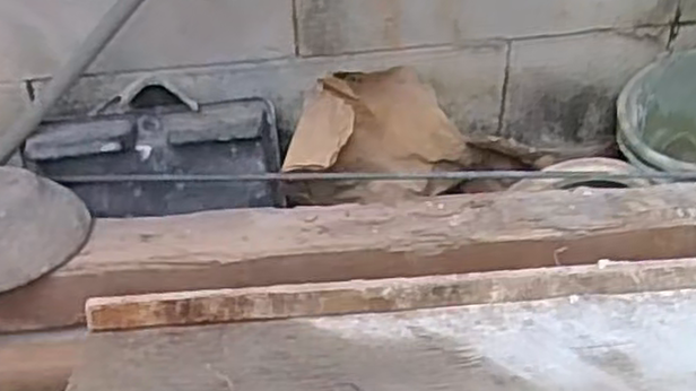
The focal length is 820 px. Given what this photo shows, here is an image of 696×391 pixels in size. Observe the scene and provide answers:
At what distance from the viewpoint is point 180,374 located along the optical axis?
0.740m

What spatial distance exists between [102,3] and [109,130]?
0.145 m

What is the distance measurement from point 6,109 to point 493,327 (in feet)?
2.079

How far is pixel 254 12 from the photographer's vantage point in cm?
103.6

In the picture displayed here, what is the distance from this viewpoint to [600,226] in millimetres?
917

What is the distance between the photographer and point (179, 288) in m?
0.869

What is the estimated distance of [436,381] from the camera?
28.21 inches

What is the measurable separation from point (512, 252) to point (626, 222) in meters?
0.150

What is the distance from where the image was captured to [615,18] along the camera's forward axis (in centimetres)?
113.3

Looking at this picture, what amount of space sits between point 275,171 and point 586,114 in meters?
0.500

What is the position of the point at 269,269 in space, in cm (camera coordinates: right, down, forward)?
(-7.9, 7.9, 87.9)

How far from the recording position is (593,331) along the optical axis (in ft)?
2.627

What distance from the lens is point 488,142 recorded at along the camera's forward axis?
40.58 inches

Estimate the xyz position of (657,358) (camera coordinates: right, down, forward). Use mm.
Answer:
(297, 157, 751)

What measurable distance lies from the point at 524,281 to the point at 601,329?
100mm

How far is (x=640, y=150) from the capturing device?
1.066m

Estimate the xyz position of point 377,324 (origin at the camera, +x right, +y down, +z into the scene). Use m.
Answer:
(0.033, 0.131, 0.823)

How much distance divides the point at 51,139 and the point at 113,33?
142 mm
